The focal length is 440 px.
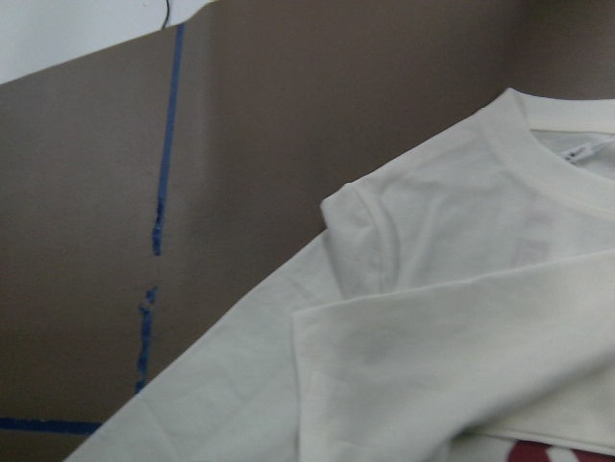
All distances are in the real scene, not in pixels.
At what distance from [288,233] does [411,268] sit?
0.10 meters

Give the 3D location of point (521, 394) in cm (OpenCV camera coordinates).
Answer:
(12.4, 9.6, 25.9)

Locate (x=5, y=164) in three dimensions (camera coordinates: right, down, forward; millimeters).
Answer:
(-354, -76, 517)

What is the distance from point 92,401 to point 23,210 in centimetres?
23.3

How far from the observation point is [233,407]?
325 millimetres

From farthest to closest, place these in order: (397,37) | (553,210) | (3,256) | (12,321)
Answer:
(3,256) → (12,321) → (397,37) → (553,210)

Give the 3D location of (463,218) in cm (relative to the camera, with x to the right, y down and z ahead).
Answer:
(10.6, -0.7, 30.3)

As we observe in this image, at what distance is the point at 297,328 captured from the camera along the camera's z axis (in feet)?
1.06

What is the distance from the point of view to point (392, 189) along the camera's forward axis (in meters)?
0.33

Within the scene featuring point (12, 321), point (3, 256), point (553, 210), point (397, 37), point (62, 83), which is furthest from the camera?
point (62, 83)

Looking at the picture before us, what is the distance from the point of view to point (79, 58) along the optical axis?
52.5 cm

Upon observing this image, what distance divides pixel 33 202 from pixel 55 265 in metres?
0.09

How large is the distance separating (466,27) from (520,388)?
263 mm

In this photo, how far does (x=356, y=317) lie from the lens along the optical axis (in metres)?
0.31

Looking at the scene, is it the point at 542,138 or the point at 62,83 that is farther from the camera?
the point at 62,83

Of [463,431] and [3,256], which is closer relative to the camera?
[463,431]

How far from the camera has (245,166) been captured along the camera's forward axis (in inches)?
15.17

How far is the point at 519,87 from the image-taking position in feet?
1.03

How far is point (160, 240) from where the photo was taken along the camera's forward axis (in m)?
0.40

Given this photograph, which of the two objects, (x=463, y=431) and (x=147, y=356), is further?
(x=147, y=356)

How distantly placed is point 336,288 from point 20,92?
0.49 metres

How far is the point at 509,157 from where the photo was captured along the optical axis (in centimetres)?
30.3

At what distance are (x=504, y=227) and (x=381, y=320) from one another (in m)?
0.10
